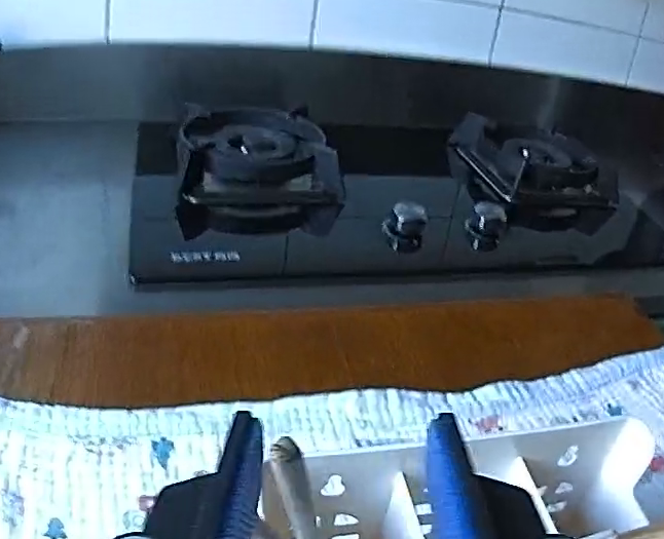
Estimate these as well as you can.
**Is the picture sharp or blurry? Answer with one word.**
Blurry

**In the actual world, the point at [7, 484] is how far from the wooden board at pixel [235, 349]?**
about 0.22 m

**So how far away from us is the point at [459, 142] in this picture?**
about 0.97 m

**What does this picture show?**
It shows a kitchen counter with a black two-burner gas stove, seen from behind the two dark jaws of a gripper.

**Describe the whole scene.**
A black gas stove with two burners and two knobs is set into a grey counter, with white tiles on the wall behind it. In front of it is a strip of brown wood and a pale cloth with small colourful prints. Close to the camera, a white divided holder with cut-out shapes sits near the two dark gripper jaws.

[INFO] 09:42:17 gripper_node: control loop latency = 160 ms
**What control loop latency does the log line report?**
160 ms

